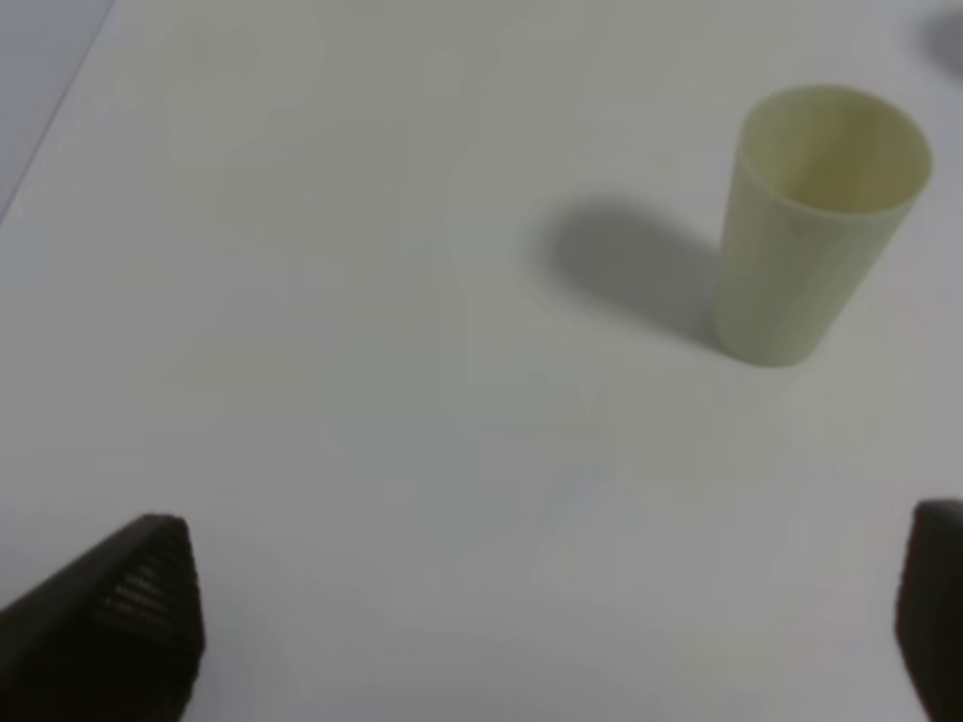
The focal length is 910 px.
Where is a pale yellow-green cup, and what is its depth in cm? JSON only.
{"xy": [834, 164], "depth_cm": 34.6}
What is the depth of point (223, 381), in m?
0.384
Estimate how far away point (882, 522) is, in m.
0.349
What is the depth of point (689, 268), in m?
0.417
